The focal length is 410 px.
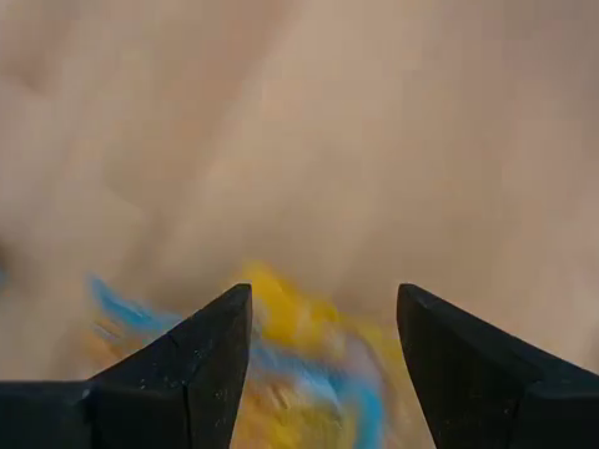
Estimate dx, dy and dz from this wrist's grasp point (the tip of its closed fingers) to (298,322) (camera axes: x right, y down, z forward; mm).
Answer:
(-7, 32, 105)

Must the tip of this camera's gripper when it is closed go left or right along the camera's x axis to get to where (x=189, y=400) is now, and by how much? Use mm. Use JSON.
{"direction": "left", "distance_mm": 23}

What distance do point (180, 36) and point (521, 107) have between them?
191 millimetres

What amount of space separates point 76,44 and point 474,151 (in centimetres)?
22.3

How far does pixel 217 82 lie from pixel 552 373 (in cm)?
20.1

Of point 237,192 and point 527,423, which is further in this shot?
point 237,192

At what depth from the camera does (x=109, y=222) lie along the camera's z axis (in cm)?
21.2

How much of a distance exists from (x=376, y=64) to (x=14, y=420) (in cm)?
22.5

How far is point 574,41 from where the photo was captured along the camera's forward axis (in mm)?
230

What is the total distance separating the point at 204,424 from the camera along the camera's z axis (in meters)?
0.066

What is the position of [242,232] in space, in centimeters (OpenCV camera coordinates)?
(-3.1, 0.4, 21.8)

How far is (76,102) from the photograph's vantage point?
210mm

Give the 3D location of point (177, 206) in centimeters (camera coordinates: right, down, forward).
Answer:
(-6.6, -1.0, 21.5)

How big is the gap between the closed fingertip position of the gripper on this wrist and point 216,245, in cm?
11.9

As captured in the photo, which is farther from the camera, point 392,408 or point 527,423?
point 392,408

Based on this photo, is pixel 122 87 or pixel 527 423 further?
pixel 122 87

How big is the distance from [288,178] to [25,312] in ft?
0.520

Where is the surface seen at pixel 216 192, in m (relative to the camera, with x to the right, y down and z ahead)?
(-0.045, -0.017, 0.217)

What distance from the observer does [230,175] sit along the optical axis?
0.713ft

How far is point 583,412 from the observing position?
4.8 cm

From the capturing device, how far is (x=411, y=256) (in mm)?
225

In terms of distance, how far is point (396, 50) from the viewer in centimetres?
22.3

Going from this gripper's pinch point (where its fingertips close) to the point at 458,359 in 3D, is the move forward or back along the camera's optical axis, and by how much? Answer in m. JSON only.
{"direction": "back", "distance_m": 0.034}

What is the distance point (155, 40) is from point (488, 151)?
192 mm

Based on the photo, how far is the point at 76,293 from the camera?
21.1 cm
